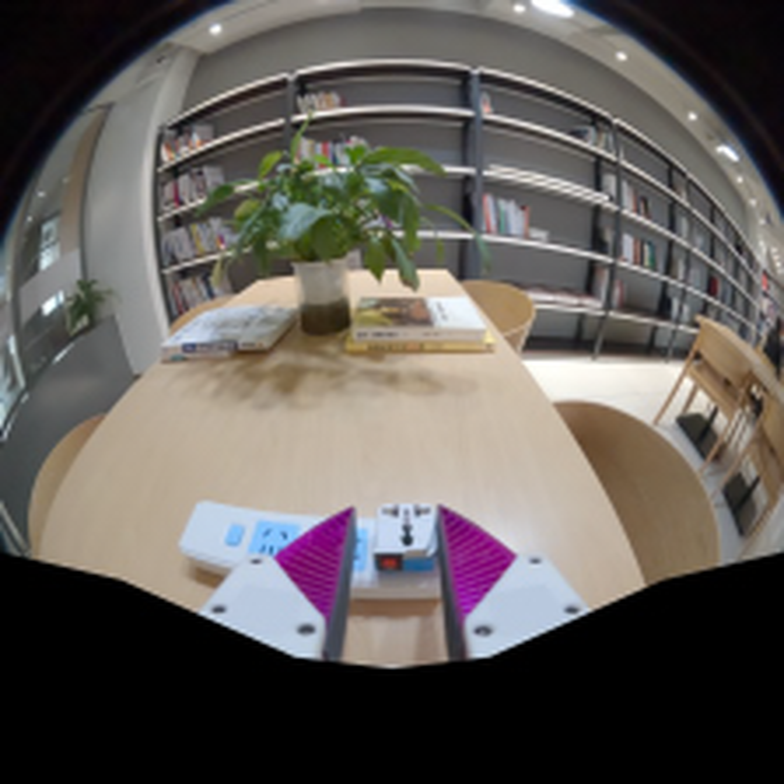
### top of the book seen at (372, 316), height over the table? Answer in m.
0.043

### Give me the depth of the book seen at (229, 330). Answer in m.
0.500

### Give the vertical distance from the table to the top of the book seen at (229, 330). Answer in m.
0.033

